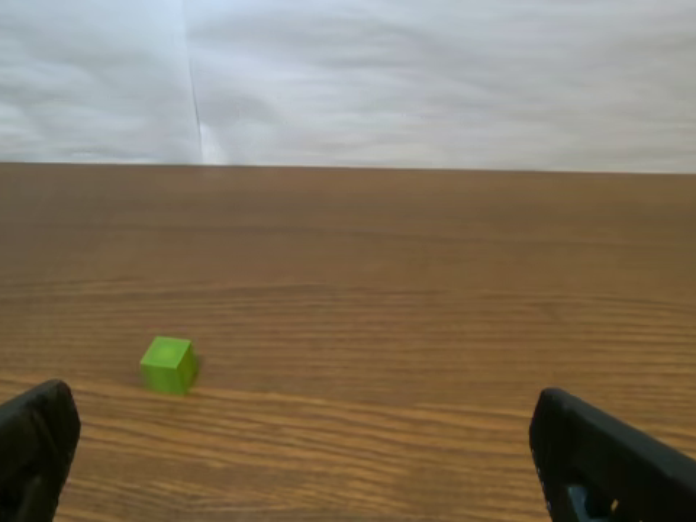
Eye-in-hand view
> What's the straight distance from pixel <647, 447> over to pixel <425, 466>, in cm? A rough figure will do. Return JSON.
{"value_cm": 21}
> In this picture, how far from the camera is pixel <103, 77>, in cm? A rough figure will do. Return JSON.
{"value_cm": 58}
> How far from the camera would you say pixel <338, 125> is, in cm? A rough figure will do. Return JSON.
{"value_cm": 61}
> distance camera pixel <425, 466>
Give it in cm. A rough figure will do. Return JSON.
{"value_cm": 27}
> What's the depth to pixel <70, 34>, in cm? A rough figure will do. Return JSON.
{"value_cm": 55}
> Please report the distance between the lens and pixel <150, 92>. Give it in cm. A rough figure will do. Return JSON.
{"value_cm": 59}
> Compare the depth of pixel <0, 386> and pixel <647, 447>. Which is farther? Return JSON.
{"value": "pixel <0, 386>"}
